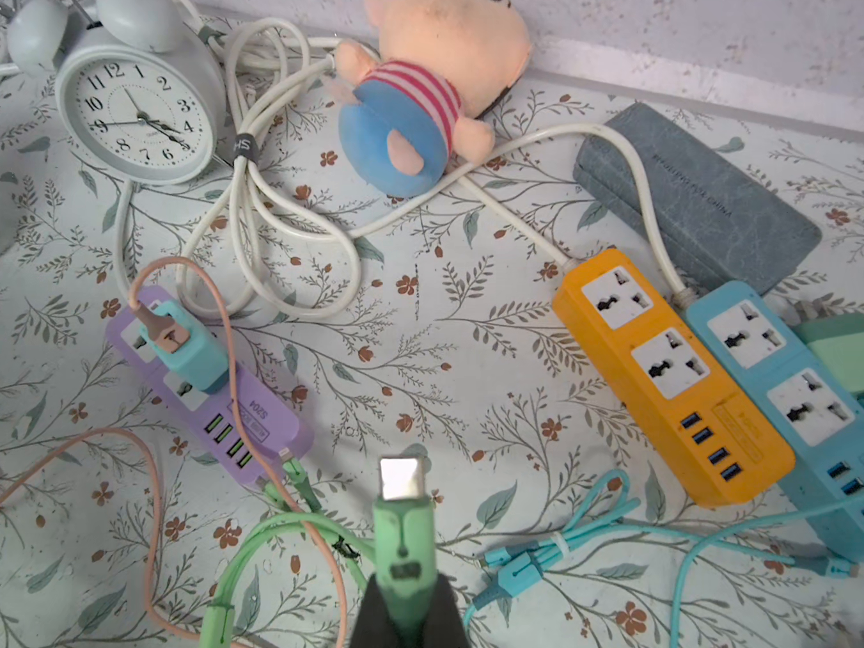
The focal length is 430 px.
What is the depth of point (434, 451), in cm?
28.4
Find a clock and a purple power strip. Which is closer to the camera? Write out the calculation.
Clock: at (139, 77), depth ~ 30.6 cm
Purple power strip: at (275, 426), depth ~ 26.6 cm
Depths: 26.6 < 30.6
Closer to the camera: purple power strip
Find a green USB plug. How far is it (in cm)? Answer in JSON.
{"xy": [407, 576], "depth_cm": 7.7}
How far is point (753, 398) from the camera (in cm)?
25.3
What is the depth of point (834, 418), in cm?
24.5
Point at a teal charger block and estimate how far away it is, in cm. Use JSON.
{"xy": [198, 362], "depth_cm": 24.5}
